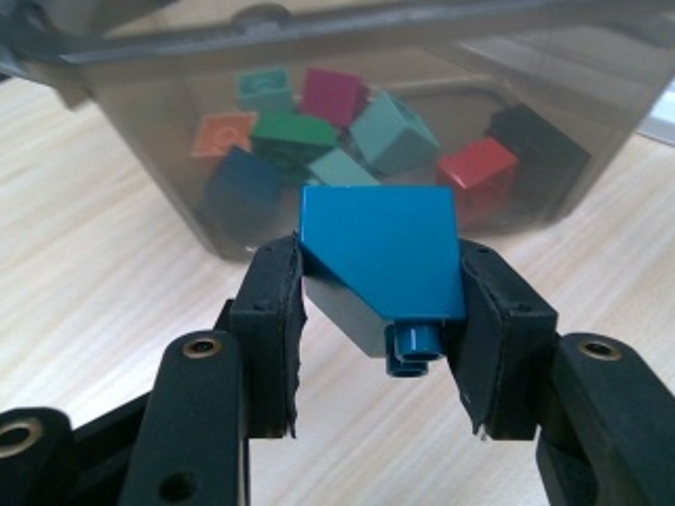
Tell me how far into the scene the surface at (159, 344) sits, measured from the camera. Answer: 21.1 centimetres
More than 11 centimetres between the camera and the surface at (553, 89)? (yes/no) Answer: yes
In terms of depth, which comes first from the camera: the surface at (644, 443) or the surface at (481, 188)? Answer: the surface at (644, 443)
